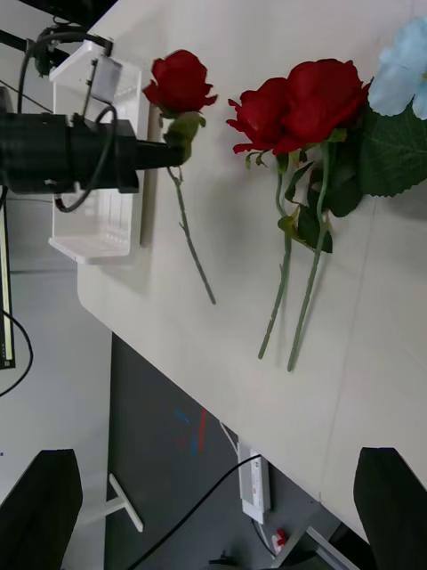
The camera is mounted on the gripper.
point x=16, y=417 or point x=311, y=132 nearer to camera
point x=311, y=132
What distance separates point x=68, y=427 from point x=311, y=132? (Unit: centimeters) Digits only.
296
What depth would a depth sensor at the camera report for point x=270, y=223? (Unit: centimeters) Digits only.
43
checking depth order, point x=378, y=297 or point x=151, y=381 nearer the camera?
point x=378, y=297
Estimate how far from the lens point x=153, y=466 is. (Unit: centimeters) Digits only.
241
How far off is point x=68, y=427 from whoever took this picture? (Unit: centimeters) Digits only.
271
